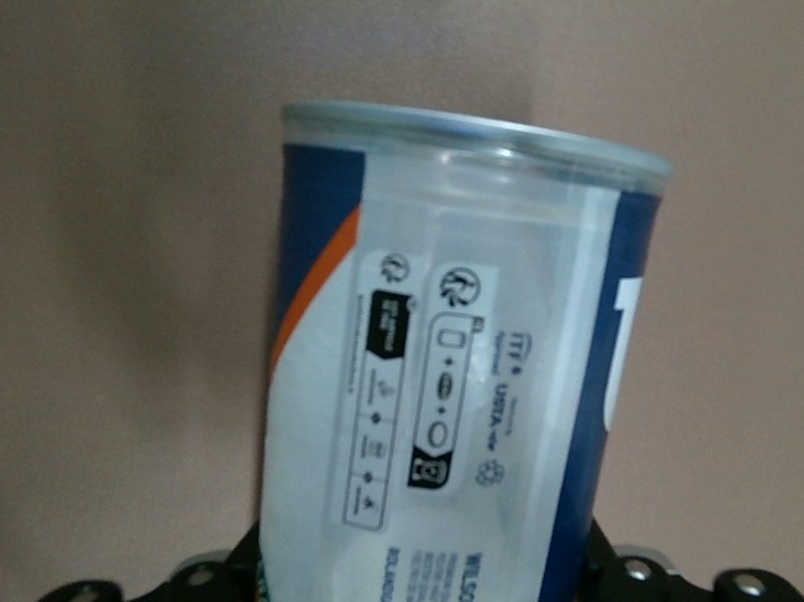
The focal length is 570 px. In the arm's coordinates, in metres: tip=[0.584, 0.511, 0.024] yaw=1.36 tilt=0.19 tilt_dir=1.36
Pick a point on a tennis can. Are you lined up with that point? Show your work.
Tennis can: pixel (464, 387)
Going straight down, the gripper lands at: (419, 475)
Error right in the image ≈ -0.002 m
Error up in the image ≈ 0.054 m
Image right, in the arm's axes = (cos(yaw), sin(yaw)) = (cos(1.36), sin(1.36)) = (0.209, 0.978)
Image up, in the arm's axes = (-sin(yaw), cos(yaw)) = (-0.978, 0.209)
Move = error right × image right + error up × image up = -0.002 × (0.209, 0.978) + 0.054 × (-0.978, 0.209) = (-0.053, 0.009) m
Target = tip + move = (0.584, 0.511) + (-0.053, 0.009) = (0.531, 0.520) m
Distance to move = √((-0.053)² + 0.009²) = 0.054 m
Lined up (within 0.02 m)? 0.054 ≥ 0.02, so no
